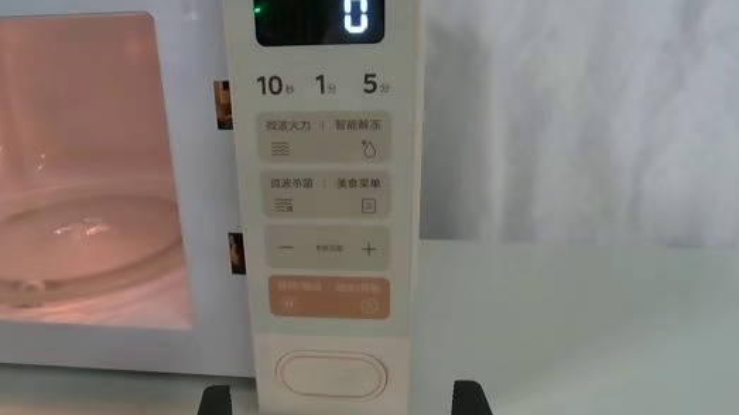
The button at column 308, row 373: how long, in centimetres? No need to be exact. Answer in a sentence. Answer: It's 6cm long.
